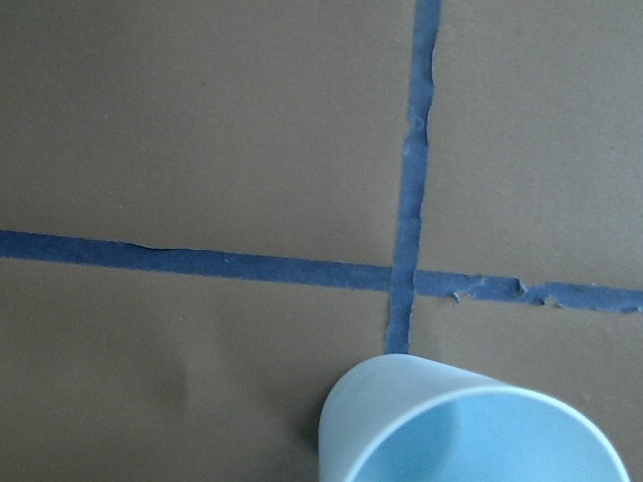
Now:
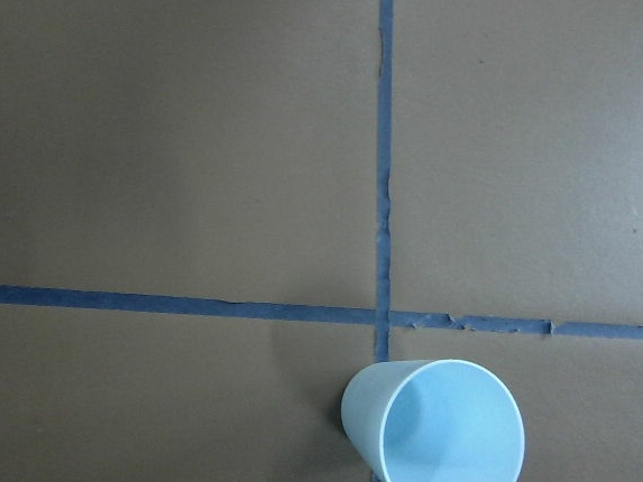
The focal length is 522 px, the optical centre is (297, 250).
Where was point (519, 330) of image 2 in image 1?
[639, 309]
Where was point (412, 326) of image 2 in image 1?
[453, 297]
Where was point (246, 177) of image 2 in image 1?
[179, 40]
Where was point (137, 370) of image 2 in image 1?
[3, 346]
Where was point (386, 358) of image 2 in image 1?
[404, 346]
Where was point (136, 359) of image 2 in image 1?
[1, 329]
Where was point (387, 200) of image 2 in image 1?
[426, 82]
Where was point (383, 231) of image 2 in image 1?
[416, 137]
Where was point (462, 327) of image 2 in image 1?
[541, 302]
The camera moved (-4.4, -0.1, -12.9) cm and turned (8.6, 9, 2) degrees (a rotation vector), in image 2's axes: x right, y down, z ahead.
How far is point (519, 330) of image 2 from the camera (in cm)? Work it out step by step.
In image 1: (639, 309)
Lens distortion: small
Without the rotation = (639, 309) rotated by (-8.6, -9, -2) degrees = (542, 372)
Shift in y = 372 − 330 = 42 px
Pixels from centre = 372 − 250 = 122 px
Depth = (focal length × move down − pixels from centre × move ahead) ÷ shift = (522 × (-0.1) − 122 × (-12.9)) ÷ 42 = (-52.2 − (-1573.8)) ÷ 42 = 1521.6 ÷ 42 = 36.2 cm
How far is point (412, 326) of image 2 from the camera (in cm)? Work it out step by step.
In image 1: (453, 297)
Lens distortion: small
Without the rotation = (453, 297) rotated by (-8.6, -9, -2) degrees = (372, 371)
Shift in y = 371 − 326 = 45 px
Pixels from centre = 371 − 250 = 121 px
Depth = (focal length × move down − pixels from centre × move ahead) ÷ shift = (522 × (-0.1) − 121 × (-12.9)) ÷ 45 = (-52.2 − (-1560.9)) ÷ 45 = 1508.7 ÷ 45 = 33.5 cm
